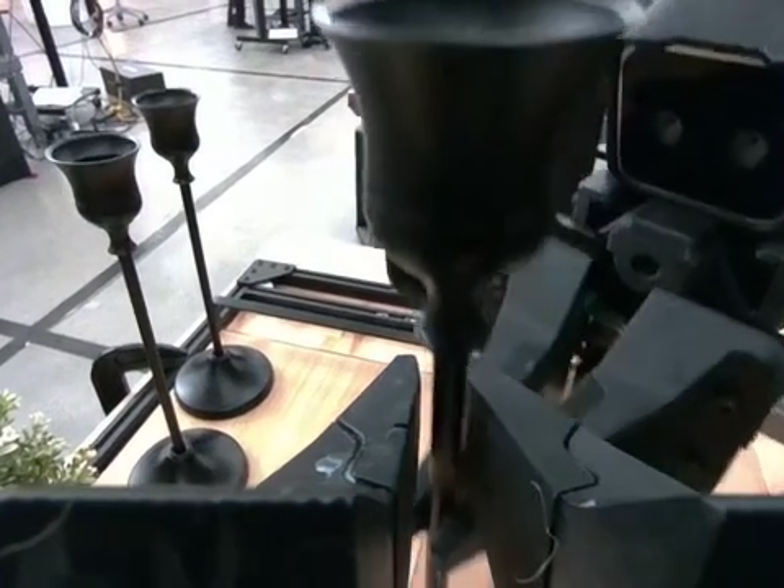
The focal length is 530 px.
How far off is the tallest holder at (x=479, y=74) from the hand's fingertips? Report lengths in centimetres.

About 6.8 centimetres.

